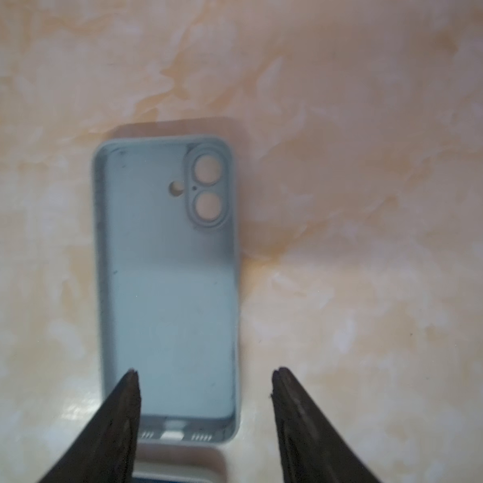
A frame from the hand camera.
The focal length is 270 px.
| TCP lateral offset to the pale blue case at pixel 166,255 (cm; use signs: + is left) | 2.2 |
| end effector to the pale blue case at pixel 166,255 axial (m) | 0.060 |
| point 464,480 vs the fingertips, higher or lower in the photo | lower |
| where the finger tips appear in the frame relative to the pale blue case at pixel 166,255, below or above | below |
